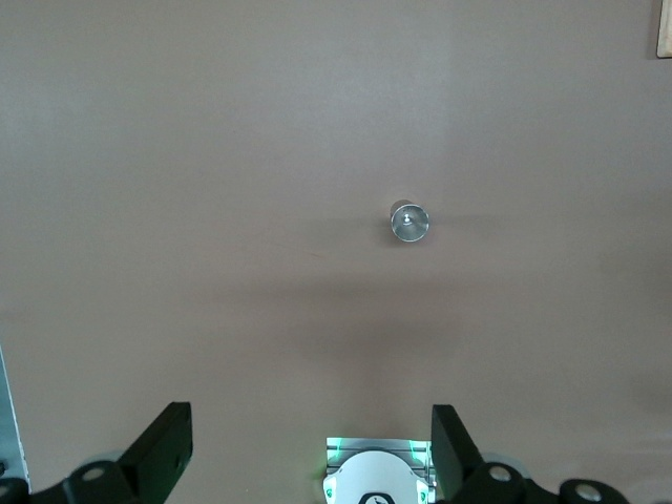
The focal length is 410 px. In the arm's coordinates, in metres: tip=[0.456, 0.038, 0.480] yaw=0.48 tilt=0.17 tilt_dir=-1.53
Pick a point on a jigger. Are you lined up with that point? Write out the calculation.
Jigger: pixel (408, 222)
Going straight down, the gripper lands at: (355, 221)
Gap right in the image ≈ 0.074 m
Gap up in the image ≈ 0.011 m
Image right, in the arm's axes = (cos(yaw), sin(yaw)) = (cos(0.48), sin(0.48)) = (0.887, 0.462)
Image up, in the arm's axes = (-sin(yaw), cos(yaw)) = (-0.462, 0.887)
Move = gap right × image right + gap up × image up = 0.074 × (0.887, 0.462) + 0.011 × (-0.462, 0.887) = (0.061, 0.044) m
Goal = tip + move = (0.456, 0.038) + (0.061, 0.044) = (0.517, 0.082) m
Length of the move = √(0.061² + 0.044²) = 0.075 m
Lined up (within 0.02 m)? 0.075 ≥ 0.02, so no
